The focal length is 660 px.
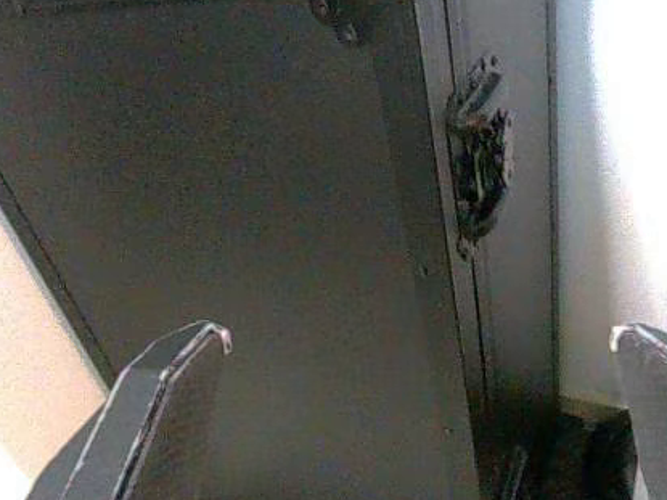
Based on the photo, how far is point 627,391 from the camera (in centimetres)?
10.5

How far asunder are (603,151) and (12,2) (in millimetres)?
546

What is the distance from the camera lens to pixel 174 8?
14.98 inches

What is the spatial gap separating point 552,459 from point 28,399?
633mm

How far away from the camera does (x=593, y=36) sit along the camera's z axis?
60.4 cm

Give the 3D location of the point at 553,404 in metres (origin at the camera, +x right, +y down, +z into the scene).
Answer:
(0.287, 0.201, 0.829)

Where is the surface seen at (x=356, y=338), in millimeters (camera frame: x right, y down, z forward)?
(17, 65, 480)

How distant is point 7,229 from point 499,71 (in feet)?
1.623

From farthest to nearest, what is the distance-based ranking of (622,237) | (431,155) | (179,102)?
(622,237) > (179,102) > (431,155)

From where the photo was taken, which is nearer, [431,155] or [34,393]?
[431,155]

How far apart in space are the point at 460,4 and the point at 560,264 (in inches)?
19.25

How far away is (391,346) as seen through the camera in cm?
46.7

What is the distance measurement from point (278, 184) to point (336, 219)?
44mm

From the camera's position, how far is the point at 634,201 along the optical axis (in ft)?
2.253

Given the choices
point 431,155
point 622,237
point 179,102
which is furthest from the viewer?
point 622,237

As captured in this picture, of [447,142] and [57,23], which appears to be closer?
[447,142]

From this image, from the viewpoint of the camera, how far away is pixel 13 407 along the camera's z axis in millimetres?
705

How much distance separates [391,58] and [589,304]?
1.876 feet

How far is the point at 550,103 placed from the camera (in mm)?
592

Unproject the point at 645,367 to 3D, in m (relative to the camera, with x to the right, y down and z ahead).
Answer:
(0.048, 0.018, 0.097)

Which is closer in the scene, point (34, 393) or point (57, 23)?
point (57, 23)

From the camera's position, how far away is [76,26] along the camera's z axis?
0.432 meters

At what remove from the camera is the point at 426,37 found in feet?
1.084
